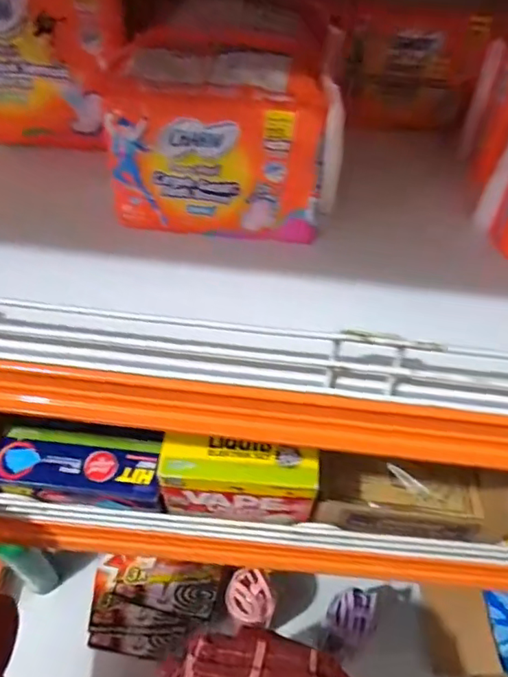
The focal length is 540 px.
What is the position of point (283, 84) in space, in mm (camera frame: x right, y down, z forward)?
(17, -149, 316)

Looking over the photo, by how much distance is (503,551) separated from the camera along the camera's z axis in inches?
17.20

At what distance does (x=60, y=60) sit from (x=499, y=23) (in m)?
0.319

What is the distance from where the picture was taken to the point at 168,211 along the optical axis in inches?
13.97

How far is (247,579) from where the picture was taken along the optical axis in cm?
66.3

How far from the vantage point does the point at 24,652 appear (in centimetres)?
77.8

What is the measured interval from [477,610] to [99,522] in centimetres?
54.9

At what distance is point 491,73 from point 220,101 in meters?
0.210

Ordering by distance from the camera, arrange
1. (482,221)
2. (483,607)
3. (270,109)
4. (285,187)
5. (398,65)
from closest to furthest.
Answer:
(270,109) → (285,187) → (482,221) → (398,65) → (483,607)

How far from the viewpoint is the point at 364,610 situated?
2.108 ft

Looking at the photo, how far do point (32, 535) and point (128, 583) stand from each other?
0.309 m

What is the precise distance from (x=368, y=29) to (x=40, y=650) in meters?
0.883

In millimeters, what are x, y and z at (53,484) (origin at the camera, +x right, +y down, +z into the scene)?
(-150, 110, 404)

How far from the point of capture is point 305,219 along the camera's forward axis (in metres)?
0.351

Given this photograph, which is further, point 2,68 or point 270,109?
point 2,68

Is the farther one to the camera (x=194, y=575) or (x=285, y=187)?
(x=194, y=575)

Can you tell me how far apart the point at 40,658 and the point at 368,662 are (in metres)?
0.482

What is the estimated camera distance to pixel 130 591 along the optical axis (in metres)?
0.713

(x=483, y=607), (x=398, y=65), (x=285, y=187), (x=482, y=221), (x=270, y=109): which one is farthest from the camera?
(x=483, y=607)

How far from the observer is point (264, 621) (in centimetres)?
65.4

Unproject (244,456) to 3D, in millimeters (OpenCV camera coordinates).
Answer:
(-7, 81, 370)

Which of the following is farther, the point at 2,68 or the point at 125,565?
the point at 125,565

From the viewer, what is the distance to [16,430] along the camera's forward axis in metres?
0.420
